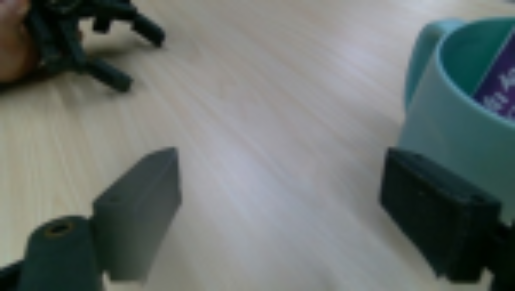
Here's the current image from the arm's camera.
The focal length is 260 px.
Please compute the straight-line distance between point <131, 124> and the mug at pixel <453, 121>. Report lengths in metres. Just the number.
0.256
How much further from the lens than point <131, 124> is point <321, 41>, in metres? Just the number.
0.054
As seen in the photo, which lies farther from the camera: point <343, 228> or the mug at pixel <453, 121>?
point <343, 228>
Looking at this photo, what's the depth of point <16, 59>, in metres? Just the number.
0.293
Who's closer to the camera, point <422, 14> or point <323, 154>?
point <323, 154>
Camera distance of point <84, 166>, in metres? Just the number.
0.232
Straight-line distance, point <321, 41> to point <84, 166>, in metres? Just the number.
0.282
